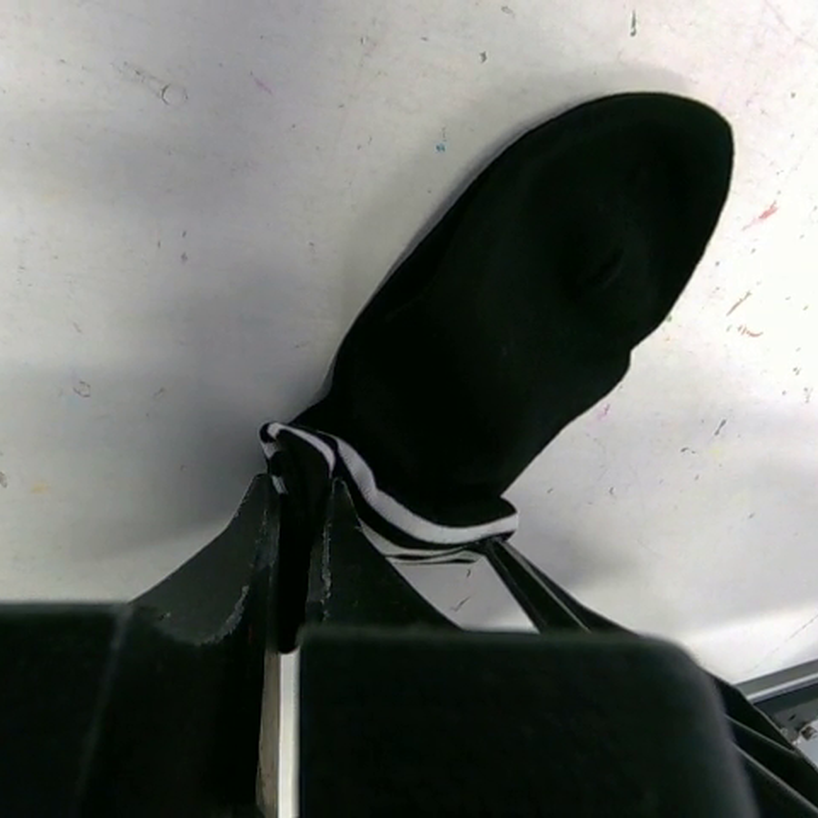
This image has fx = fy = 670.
Estimate how far from the lens the sock is. Tell me briefly.
15.8 centimeters from the camera.

Estimate how far the white counter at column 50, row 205 lies from the sock at column 529, row 333 in the physical scene. Answer in a sentence.
I get 10.6 centimeters.

What's the physical length of the sock? Tell me briefly.
Somewhere around 10.9 centimeters.

depth from camera for the white counter
Tell me briefly.
Approximately 10.7 centimeters.

